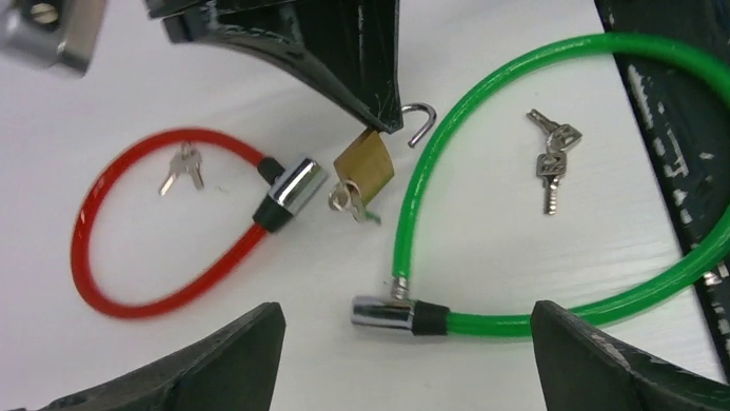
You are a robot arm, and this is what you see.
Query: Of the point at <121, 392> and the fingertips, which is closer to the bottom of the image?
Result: the point at <121, 392>
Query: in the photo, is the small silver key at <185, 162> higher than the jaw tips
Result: yes
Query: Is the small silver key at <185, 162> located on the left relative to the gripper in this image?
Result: yes
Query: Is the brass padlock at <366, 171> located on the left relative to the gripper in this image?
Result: yes
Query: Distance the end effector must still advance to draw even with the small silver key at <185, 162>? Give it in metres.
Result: 0.231 m
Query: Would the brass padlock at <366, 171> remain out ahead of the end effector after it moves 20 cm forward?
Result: no
